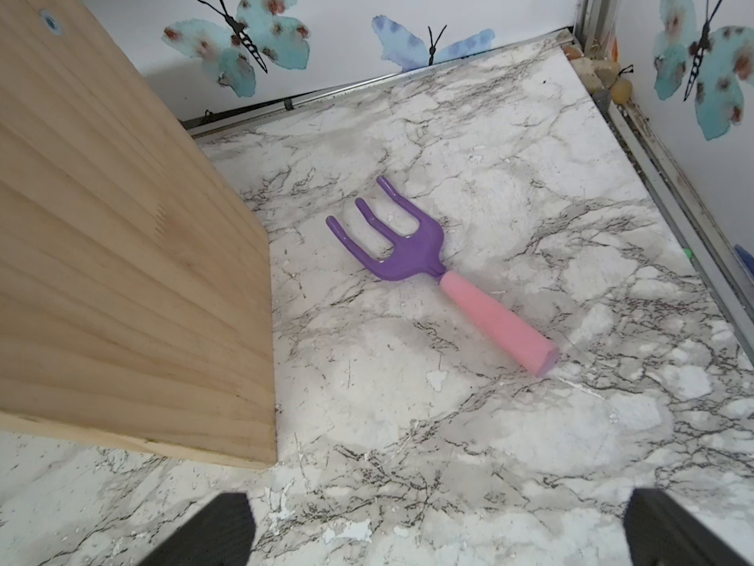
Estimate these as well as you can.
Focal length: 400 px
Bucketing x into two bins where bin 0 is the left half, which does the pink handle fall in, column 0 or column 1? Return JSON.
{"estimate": "column 1"}
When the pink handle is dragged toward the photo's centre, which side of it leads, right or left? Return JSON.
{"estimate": "left"}
